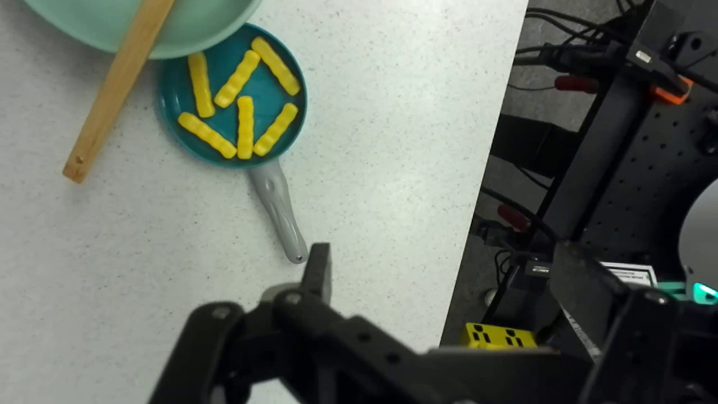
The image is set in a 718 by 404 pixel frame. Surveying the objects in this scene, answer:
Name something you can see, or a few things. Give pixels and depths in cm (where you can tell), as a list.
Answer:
- light teal bowl (190,33)
- wooden spatula (115,93): 24.9 cm
- blue pan (266,93): 34.8 cm

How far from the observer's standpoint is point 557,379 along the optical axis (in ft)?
0.285

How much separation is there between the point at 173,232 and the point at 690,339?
36.9cm

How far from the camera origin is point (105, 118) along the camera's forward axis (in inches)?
10.02

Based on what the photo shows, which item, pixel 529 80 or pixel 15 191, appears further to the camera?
pixel 529 80

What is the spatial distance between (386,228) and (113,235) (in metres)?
0.249

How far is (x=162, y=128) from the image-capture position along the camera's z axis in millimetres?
347

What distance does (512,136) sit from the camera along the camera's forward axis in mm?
587

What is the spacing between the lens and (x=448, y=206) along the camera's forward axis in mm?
409

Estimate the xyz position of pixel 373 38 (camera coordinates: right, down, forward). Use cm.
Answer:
(1.1, -14.2, 35.6)

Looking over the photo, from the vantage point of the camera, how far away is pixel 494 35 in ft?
1.219

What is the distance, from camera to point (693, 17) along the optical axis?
0.420m

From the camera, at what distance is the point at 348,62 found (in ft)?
1.172

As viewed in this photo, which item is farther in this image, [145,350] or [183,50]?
[145,350]

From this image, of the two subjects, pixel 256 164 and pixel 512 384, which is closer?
pixel 512 384

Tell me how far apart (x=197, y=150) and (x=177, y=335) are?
19.0cm

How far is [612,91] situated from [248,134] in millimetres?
372

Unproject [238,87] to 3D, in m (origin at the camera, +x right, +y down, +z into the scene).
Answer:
(-0.100, -0.094, 0.336)
